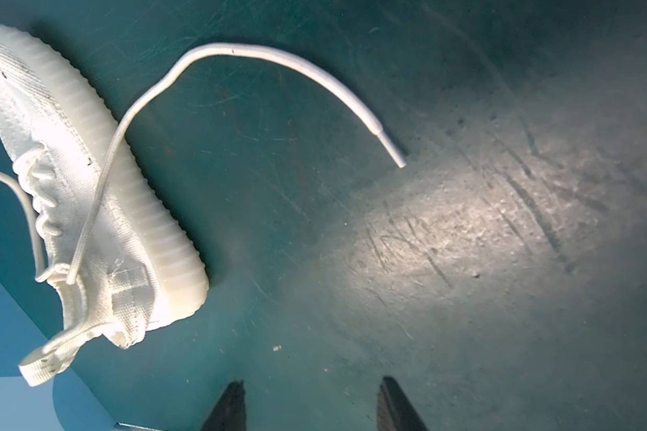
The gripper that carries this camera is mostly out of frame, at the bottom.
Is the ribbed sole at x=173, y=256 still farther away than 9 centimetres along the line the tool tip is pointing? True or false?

True.

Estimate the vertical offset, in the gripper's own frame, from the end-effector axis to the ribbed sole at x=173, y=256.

Down: 6.2 centimetres.

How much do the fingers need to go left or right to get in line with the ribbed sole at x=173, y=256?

Left: 9.2 centimetres.

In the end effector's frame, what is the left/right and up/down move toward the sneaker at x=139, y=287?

Left: 11.3 centimetres / down: 7.4 centimetres.

